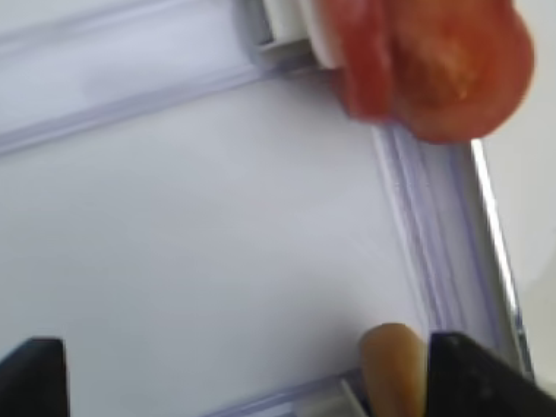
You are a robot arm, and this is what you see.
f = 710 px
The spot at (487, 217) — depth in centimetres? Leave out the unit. 24.3
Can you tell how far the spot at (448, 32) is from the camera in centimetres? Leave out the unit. 19.2
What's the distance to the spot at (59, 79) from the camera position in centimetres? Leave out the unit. 22.3
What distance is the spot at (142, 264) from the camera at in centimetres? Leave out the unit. 23.7
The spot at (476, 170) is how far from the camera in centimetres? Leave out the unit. 23.4
